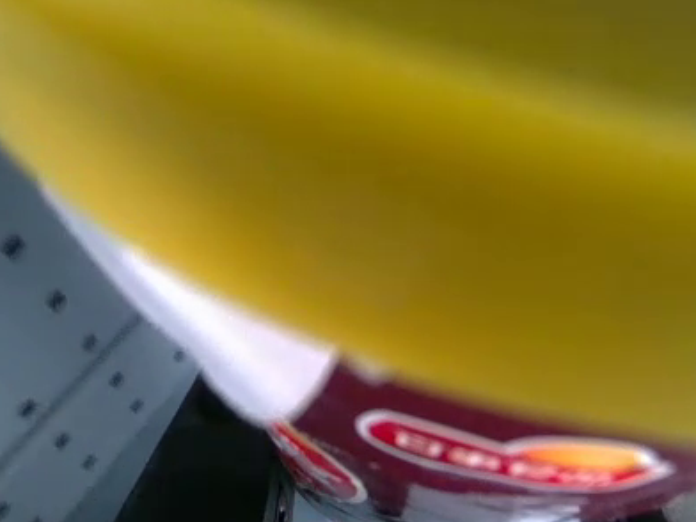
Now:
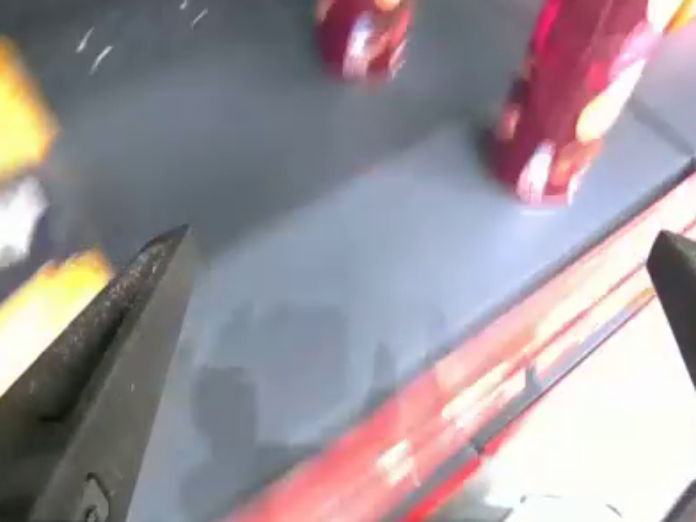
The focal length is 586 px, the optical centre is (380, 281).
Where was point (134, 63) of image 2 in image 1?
out of view
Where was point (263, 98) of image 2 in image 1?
out of view
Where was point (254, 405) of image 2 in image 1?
out of view
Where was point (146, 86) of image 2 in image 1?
out of view
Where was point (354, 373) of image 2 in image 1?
out of view
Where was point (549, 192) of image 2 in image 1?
out of view
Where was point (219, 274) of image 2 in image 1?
out of view
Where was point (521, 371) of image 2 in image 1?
out of view
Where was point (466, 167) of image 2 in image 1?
out of view
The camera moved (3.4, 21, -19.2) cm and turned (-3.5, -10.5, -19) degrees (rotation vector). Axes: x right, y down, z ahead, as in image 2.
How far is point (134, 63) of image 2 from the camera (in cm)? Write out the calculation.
In image 1: out of view, so can't triangulate
Estimated depth ≈ 40.0 cm
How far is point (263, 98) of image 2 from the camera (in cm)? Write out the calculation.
In image 1: out of view, so can't triangulate
Estimated depth ≈ 40.0 cm
